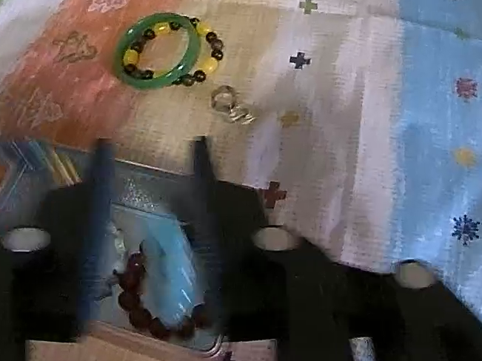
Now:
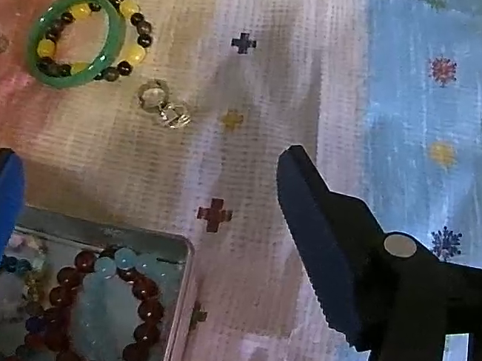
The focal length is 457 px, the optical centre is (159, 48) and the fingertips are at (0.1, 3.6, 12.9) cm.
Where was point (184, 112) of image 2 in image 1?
[249, 112]
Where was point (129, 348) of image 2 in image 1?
[193, 306]
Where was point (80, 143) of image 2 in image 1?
[159, 133]
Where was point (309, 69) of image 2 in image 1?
[353, 82]
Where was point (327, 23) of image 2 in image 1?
[369, 46]
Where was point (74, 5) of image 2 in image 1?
[156, 24]
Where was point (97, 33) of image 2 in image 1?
[176, 47]
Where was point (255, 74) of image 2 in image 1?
[309, 85]
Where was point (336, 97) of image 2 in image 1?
[375, 105]
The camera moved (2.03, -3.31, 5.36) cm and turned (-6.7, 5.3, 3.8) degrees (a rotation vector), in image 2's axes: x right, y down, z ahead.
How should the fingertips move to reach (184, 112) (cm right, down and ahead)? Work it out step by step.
In image 1: (249, 112)
Lens distortion: small
Without the rotation = (249, 112) rotated by (6.7, -5.3, -3.8) degrees = (207, 53)
Disparity in y = 53 - 112 = -59 px
Pixels from centre = 53 - 48 = 5 px
Depth = (focal length · move down - pixels from centre · move ahead) / disparity = (457 · (-3.31) - 5 · 5.36) / (-59) = (-1512.67 - 26.8) / (-59) = -1539.47 / (-59) = 26.1 cm
Right of the camera = (x - centre x) · depth / focal length = (184 - 159) · 26.1 / 457 = 1.4 cm
Down from the camera = (y - centre y) · depth / focal length = (112 - 48) · 26.1 / 457 = 3.7 cm
Offset = (right, down, depth) - fingertips = (1.4, 3.7, 26.1) - (0.1, 3.6, 12.9) = (1.3, 0.1, 13.2) cm
If I closed now, would that point be between the fingertips? no
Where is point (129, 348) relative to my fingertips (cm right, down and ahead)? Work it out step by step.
In image 1: (193, 306)
Lens distortion: too large to triangulate
Depth ≈ 18.8 cm
Right of the camera ≈ -1.5 cm
Down from the camera ≈ 14.7 cm
Offset = (right, down, depth) - fingertips = (-1.5, 14.7, 18.8) - (0.1, 3.6, 12.9) = (-1.6, 11.1, 5.9) cm
If I closed now, would that point be between the fingertips? no
